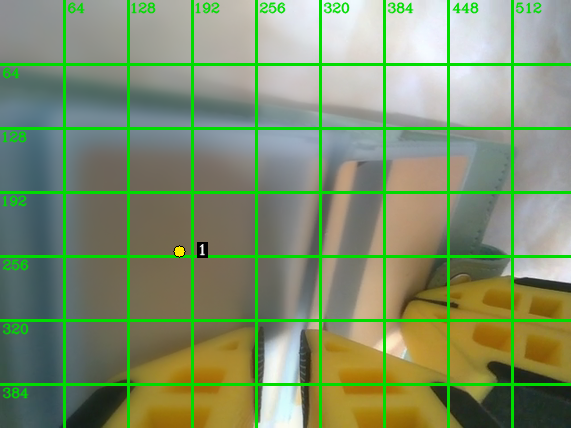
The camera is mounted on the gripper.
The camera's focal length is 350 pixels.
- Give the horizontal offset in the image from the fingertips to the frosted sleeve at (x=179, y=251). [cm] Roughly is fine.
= 2 left
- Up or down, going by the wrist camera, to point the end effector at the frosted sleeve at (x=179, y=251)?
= up
